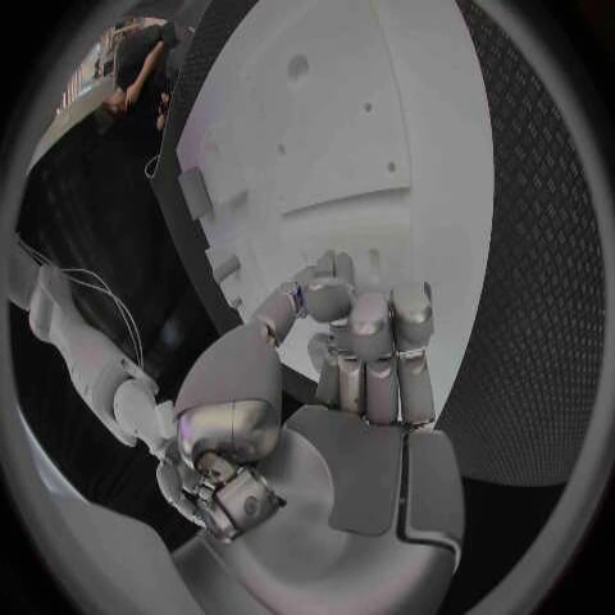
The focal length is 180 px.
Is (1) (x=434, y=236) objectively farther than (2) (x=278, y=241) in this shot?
No

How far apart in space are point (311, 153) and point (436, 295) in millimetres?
117

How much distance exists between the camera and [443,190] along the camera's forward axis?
72mm

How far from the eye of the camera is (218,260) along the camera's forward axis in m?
0.254

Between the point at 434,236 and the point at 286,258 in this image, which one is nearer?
the point at 434,236

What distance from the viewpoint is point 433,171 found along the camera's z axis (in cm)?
7.0

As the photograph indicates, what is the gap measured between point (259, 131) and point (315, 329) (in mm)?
178

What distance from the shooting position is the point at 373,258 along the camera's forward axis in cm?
11.3

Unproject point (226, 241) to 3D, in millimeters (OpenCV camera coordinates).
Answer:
(-127, -80, 234)

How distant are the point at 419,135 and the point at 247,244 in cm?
18.9

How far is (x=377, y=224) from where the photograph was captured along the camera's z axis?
0.101m

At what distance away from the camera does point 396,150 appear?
7.3cm

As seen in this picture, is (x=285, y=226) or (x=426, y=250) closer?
(x=426, y=250)

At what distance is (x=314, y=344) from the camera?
20.6 centimetres

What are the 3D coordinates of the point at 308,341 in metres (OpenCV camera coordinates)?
(-0.004, 0.037, 0.234)

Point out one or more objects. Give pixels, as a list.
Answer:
- board (385,115)

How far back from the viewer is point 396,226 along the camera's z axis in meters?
0.094

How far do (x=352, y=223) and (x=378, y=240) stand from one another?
20 mm
